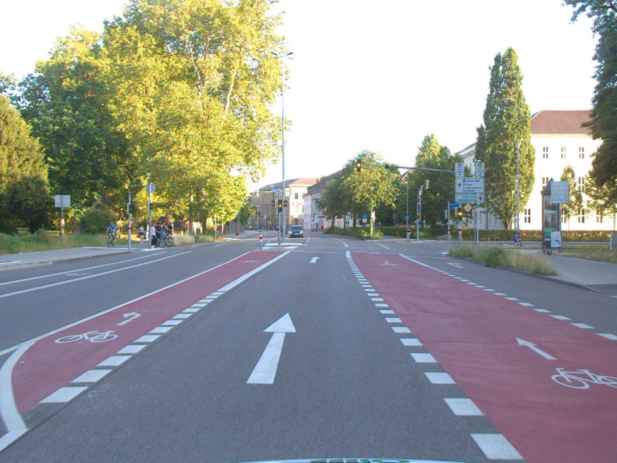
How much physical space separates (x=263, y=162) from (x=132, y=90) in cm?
1609

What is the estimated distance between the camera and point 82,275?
1967 cm

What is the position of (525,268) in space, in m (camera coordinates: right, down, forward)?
(8.17, 1.34, 23.21)

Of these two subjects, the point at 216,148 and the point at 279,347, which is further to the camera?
the point at 216,148

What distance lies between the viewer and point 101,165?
76264 millimetres

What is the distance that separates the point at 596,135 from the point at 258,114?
41.9 m

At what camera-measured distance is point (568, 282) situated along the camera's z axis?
19008 mm

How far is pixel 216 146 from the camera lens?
60.8 metres

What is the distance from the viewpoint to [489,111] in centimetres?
7290

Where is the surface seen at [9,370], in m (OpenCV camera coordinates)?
(-3.12, 1.38, 6.61)

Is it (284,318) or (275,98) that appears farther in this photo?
(275,98)

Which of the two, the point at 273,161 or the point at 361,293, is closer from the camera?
the point at 361,293

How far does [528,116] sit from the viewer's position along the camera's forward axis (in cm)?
7062

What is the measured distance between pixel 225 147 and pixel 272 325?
5203cm

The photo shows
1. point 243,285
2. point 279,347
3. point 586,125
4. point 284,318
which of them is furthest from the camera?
point 586,125

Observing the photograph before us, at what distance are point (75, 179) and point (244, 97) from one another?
23.4 metres

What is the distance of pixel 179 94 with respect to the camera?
59.5 m

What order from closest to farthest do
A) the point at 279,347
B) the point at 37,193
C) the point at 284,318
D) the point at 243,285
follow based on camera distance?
1. the point at 279,347
2. the point at 284,318
3. the point at 243,285
4. the point at 37,193

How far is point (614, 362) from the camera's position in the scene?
7171 mm

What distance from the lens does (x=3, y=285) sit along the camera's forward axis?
53.0ft

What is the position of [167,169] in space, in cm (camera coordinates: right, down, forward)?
(-1269, -529, 5635)

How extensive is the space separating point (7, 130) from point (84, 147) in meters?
13.6

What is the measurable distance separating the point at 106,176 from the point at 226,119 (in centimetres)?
1792
